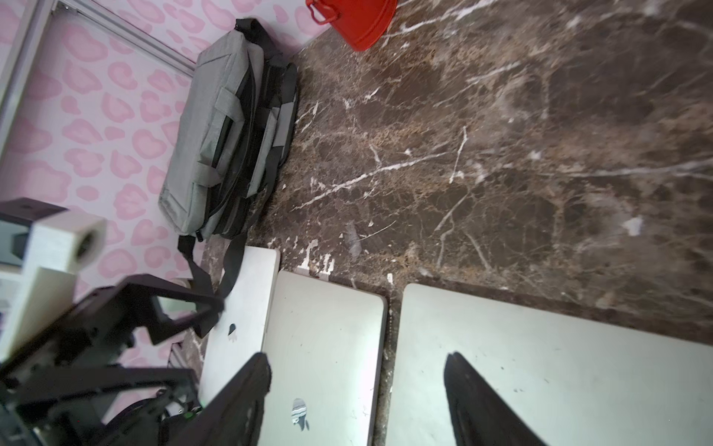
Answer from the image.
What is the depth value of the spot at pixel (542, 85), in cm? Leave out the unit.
21.2
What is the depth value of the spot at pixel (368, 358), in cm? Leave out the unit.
26.2
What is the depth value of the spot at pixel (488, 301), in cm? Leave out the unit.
20.3
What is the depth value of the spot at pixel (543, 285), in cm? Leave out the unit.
18.8
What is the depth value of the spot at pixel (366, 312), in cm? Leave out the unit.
27.4
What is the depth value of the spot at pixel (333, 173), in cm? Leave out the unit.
37.9
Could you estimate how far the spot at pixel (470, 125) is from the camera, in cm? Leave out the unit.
24.8
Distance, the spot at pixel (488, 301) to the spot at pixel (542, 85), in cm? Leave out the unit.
17.7
